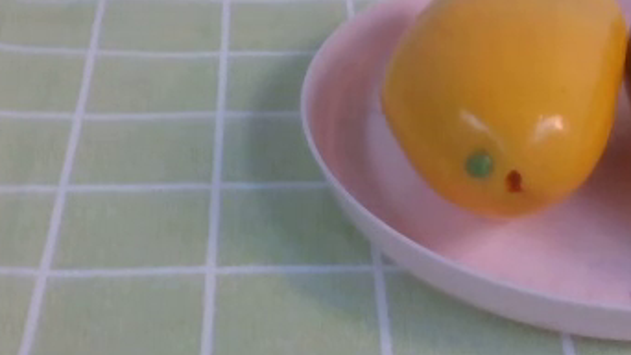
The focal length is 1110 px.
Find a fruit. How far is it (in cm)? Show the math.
Location: (504, 76)
Edge pixels: (428, 6), (598, 156)
Apparent size = sqrt((598 - 428)^2 + (156 - 6)^2) = 227 px
True size: about 6.5 cm
Depth = focal length * true size / apparent size = 1110 * 6.5 / 227 = 31.8 cm
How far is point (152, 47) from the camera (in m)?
0.417
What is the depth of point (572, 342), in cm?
29.9
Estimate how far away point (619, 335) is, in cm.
29.0
